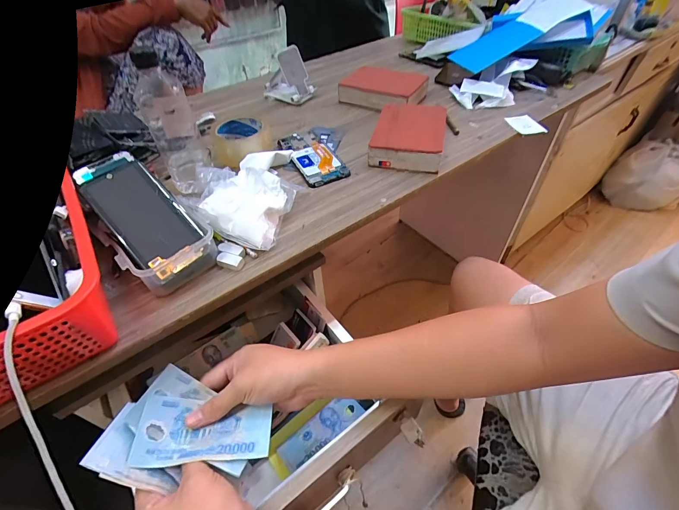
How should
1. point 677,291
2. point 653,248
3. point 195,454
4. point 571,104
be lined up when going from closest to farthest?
point 677,291 < point 195,454 < point 571,104 < point 653,248

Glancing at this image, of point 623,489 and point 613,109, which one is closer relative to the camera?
point 623,489

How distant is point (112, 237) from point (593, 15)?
96.9cm

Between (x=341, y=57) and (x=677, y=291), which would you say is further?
(x=341, y=57)

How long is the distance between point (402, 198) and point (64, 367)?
0.44 meters

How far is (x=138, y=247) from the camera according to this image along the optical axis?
38.5 cm

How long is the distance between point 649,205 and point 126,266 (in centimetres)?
191.4

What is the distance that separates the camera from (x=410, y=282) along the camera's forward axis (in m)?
1.29

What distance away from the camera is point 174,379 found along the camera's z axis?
36.8cm

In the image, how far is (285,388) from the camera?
0.36 metres

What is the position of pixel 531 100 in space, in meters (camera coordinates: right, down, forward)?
(0.388, -0.312, 0.677)

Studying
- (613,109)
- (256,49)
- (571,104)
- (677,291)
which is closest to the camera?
(677,291)

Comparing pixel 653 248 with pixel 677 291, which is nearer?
pixel 677 291

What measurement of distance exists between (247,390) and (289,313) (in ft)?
0.93

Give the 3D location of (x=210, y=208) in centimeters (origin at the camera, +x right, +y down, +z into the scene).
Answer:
(-15.9, -5.7, 41.6)

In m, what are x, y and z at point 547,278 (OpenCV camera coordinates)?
(0.808, 0.090, 1.300)

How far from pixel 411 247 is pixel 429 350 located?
3.598 feet

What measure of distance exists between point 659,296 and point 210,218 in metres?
0.43

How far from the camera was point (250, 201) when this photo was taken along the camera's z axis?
17.14 inches

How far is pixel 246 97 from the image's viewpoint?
0.79 metres

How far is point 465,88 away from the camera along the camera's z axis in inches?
26.37

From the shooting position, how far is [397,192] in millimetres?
501

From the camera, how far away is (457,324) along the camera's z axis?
369 millimetres
